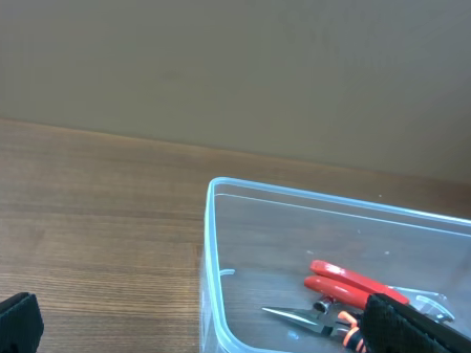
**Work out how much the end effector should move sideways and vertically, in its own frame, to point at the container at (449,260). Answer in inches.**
10.7 inches to the right, 6.3 inches down

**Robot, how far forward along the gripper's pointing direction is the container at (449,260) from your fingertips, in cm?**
22.9 centimeters

